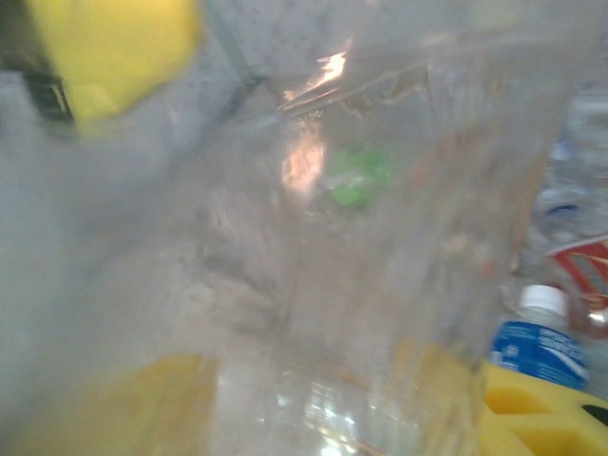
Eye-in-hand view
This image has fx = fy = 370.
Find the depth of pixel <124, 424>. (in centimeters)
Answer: The camera is 5.9 cm from pixel <124, 424>.
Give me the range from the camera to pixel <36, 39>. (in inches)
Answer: I'd say 4.7 in.
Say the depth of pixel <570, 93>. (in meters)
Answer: Estimated at 0.453 m.
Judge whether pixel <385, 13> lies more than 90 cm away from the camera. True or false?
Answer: false
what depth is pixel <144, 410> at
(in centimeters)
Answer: 7.2 cm from the camera.
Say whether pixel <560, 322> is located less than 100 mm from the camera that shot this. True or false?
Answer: false
